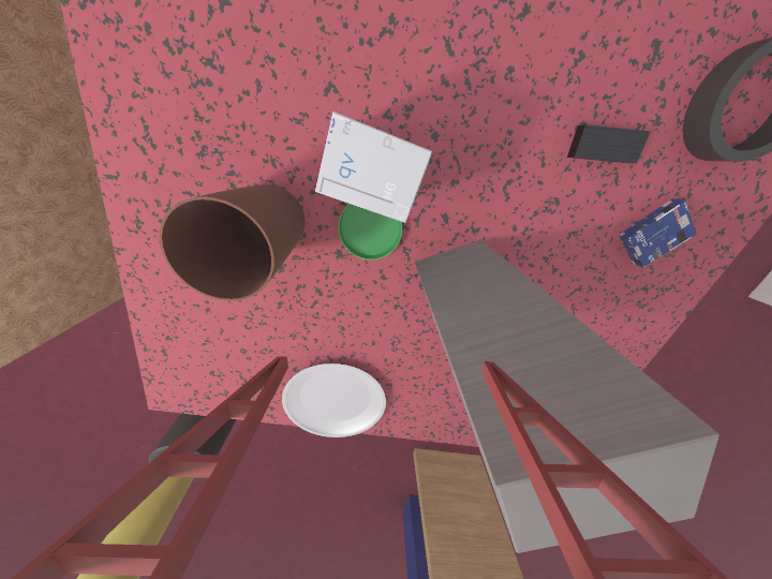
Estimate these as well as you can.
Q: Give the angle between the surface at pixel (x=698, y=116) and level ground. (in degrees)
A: 90
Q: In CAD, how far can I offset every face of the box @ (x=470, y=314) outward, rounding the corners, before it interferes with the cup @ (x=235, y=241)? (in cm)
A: 12.2
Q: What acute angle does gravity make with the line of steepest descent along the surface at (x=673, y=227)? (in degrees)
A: 90
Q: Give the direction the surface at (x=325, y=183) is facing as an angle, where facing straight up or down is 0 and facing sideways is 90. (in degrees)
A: 0
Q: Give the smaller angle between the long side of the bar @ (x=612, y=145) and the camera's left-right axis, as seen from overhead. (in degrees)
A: 5
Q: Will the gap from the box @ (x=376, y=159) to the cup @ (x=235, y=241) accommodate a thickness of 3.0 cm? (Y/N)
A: Y
